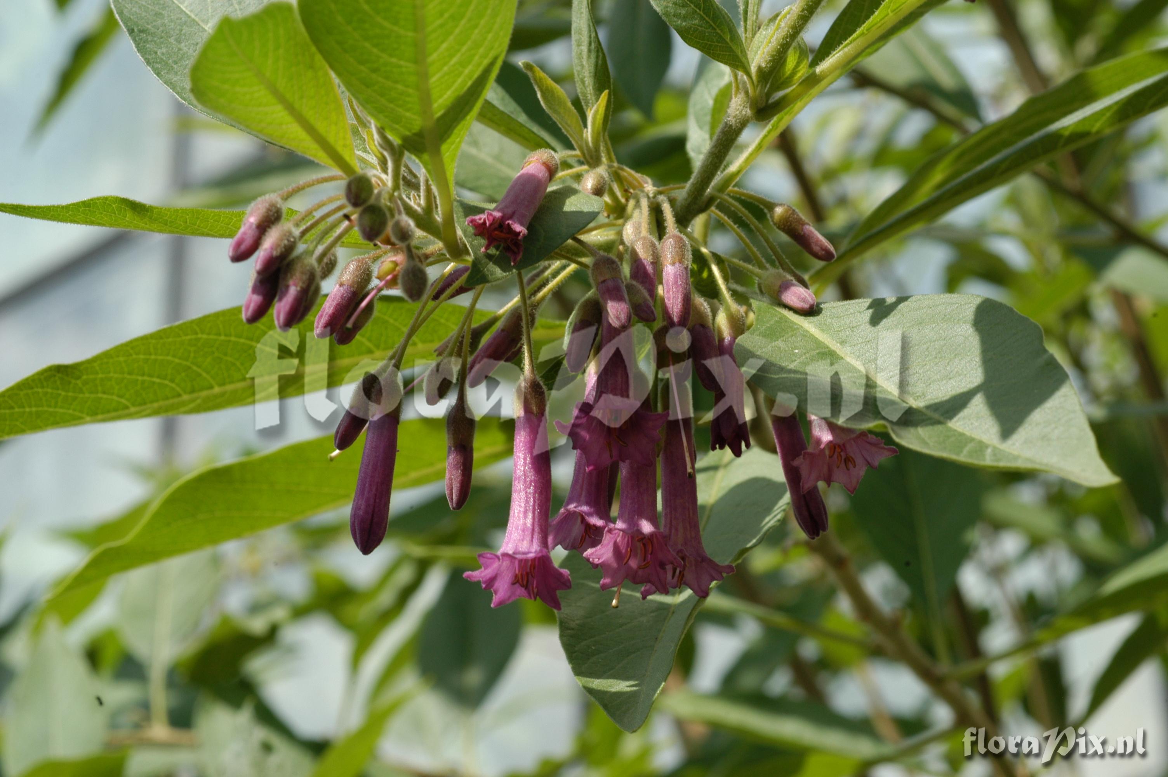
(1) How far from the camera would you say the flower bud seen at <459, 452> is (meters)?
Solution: Around 0.239 meters
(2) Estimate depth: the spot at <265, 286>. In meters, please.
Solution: Around 0.216 meters
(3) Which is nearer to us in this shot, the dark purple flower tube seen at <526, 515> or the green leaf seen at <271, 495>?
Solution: The dark purple flower tube
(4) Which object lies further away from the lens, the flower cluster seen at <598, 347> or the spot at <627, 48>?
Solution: The spot at <627, 48>
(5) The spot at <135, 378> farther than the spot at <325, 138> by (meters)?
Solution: Around 0.039 meters
